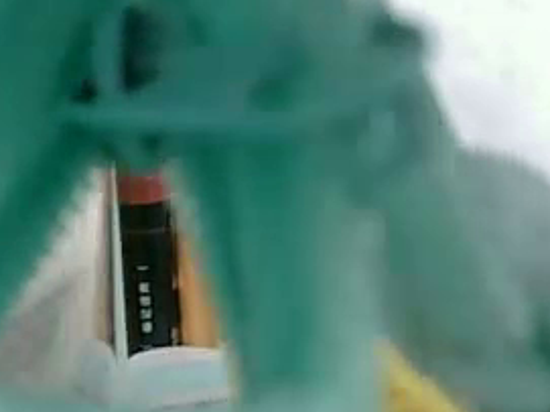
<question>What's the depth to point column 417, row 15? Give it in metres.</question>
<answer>0.397</answer>
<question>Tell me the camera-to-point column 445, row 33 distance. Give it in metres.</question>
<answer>0.389</answer>
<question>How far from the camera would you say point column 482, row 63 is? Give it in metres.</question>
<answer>0.375</answer>
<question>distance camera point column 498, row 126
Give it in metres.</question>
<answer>0.351</answer>
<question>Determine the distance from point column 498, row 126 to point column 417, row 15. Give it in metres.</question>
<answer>0.073</answer>
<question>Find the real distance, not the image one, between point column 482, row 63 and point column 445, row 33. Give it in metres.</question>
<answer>0.023</answer>
